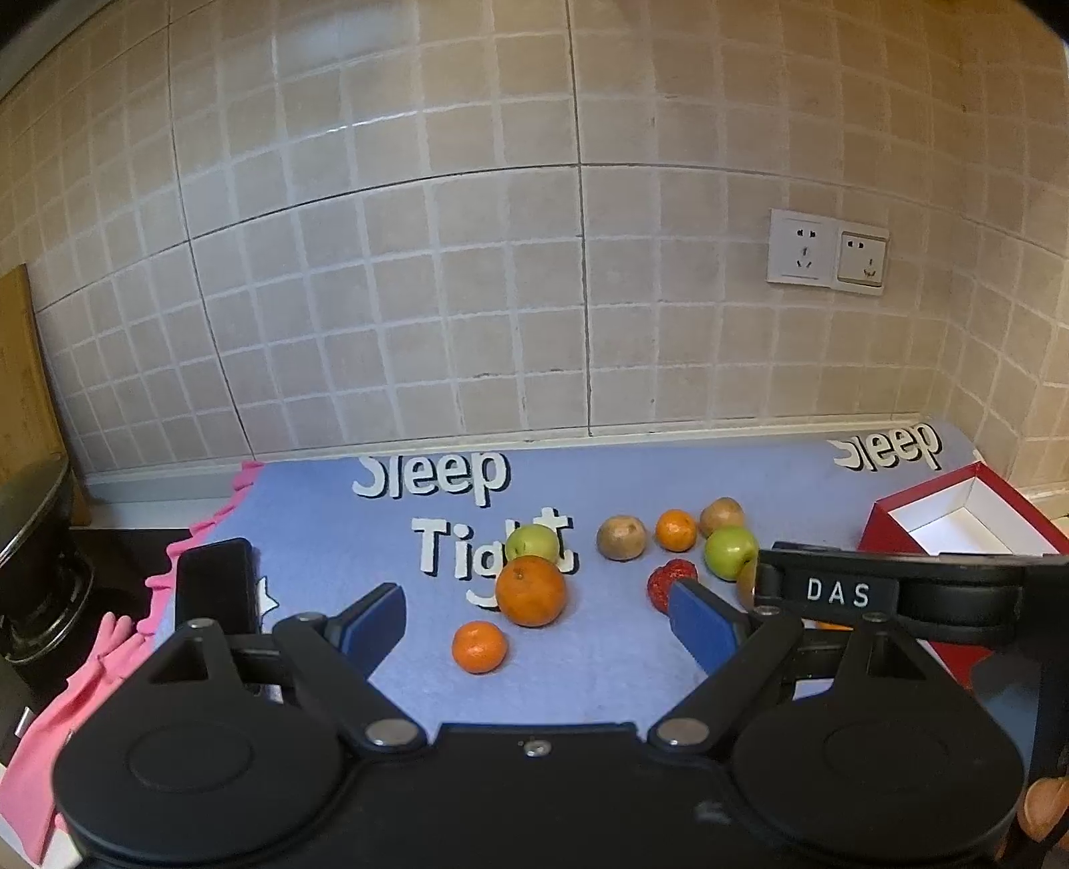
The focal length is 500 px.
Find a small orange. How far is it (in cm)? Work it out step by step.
Position in the image: (480, 645)
Endpoints: (459, 628), (499, 667)
Apparent span = √((499 − 459)² + (667 − 628)²) = 56 px
True span ≈ 4.2 cm
Depth = focal length × true span ÷ apparent span = 500 × 4.2 ÷ 56 = 37.5 cm
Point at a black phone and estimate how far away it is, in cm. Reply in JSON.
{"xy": [216, 594], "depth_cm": 33.9}
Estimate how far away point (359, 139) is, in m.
0.397
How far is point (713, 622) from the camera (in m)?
0.107
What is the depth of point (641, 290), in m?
0.495
